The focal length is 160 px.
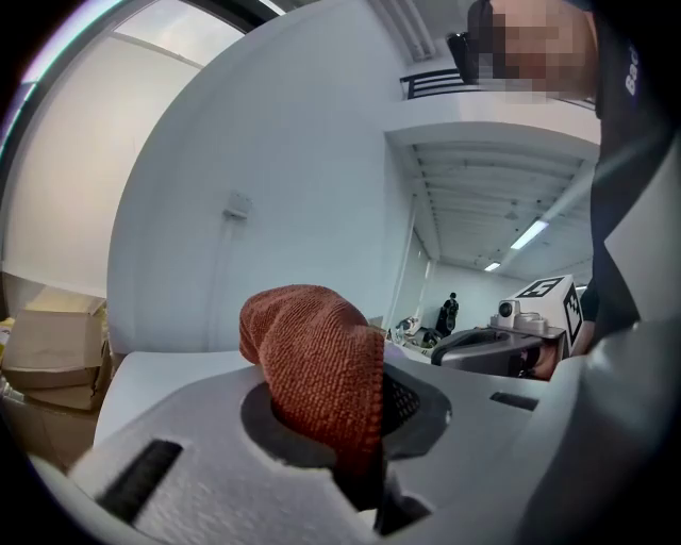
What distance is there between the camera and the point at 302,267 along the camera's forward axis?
0.77 metres

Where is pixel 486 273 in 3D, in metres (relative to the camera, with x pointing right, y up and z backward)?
(4.631, -0.028, -4.081)

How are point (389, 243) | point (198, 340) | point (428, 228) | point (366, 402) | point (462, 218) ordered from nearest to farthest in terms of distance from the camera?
point (366, 402) → point (198, 340) → point (389, 243) → point (462, 218) → point (428, 228)

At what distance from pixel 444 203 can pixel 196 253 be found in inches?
121.29

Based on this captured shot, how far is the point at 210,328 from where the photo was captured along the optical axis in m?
0.47

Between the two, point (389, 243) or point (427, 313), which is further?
point (427, 313)

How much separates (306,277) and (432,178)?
2157mm

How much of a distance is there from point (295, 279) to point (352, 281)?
52.3cm

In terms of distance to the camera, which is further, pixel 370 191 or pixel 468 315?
pixel 468 315

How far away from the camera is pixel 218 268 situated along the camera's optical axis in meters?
0.47

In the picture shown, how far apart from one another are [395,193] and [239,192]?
148.8 cm

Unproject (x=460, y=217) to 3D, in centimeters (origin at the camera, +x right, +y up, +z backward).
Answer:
(218.0, 100.0, -246.7)

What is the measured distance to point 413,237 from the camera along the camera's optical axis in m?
2.80

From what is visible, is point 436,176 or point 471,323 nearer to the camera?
point 436,176

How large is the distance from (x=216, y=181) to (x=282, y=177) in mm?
264

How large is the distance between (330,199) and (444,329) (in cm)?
477.3

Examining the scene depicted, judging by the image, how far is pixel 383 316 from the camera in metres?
1.91

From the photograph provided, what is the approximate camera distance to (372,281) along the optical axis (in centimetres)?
145.6

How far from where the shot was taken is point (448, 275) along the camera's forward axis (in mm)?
4488

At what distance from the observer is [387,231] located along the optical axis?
152.9 cm

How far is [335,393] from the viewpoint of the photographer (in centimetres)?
6.0

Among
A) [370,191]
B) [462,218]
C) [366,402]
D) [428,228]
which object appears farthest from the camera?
[428,228]

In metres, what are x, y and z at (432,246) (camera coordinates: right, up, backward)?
(2.363, 0.667, -3.803)
